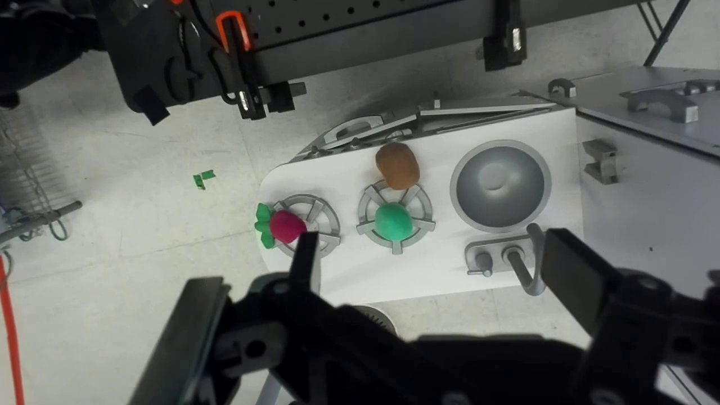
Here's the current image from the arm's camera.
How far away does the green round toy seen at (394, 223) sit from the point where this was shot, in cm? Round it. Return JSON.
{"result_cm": 65}
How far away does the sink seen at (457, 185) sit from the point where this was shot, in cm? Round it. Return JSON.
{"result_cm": 69}
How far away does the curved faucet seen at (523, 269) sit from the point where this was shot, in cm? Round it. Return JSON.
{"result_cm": 64}
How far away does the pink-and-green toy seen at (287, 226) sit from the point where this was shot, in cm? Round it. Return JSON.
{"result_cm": 72}
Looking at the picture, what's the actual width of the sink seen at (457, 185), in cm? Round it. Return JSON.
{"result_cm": 16}
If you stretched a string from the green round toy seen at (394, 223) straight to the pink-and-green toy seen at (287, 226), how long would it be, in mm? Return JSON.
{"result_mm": 195}
